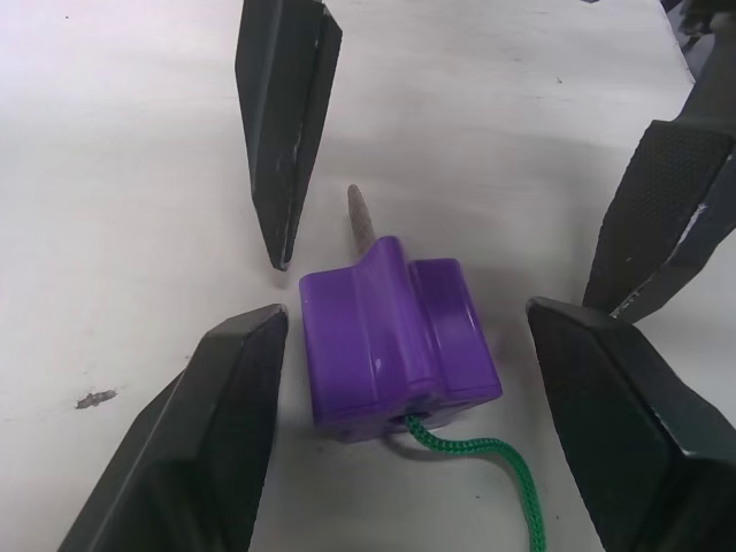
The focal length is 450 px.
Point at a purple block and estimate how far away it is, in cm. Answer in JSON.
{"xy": [397, 347], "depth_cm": 7.3}
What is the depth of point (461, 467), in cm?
8.8
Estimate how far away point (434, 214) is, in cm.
12.0
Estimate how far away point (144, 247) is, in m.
0.108
